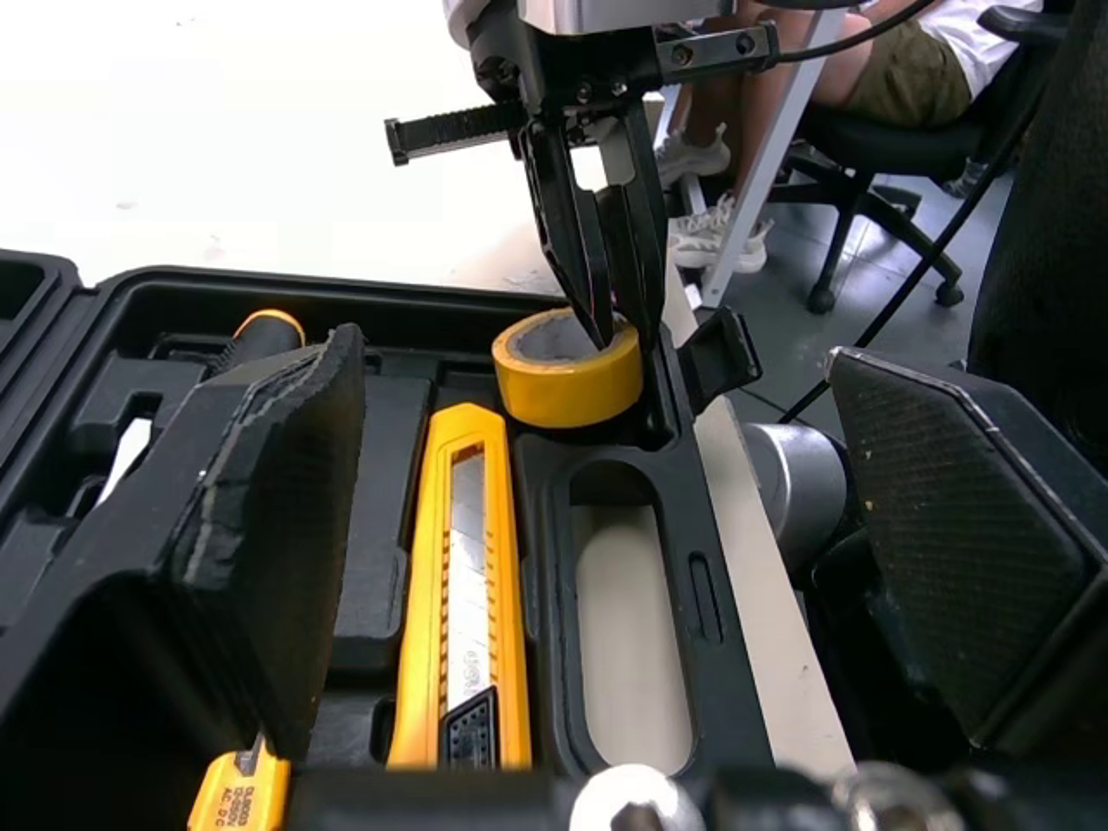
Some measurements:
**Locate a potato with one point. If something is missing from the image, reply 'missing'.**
missing

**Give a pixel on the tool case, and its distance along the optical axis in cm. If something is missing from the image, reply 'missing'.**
(702,573), 17.8 cm

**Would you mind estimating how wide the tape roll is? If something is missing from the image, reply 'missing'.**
4.5 cm.

